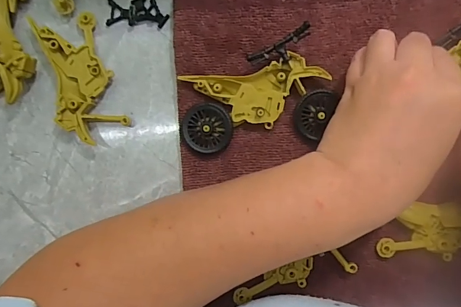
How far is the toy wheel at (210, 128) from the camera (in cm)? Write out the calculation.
Endpoints: (181, 128), (233, 128)
True span ≈ 3.9 cm
Span in the image = 233 - 181 = 52 px
Focal length ≈ 370 px
Depth = focal length · true span / span in the image = 370 · 3.9 / 52 = 27.8 cm
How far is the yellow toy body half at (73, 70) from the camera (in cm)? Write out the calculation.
Endpoints: (50, 29), (91, 145)
True span ≈ 9.4 cm
Span in the image = √((91 - 50)² + (145 - 29)²) = 123 px
Depth = focal length · true span / span in the image = 370 · 9.4 / 123 = 28.3 cm
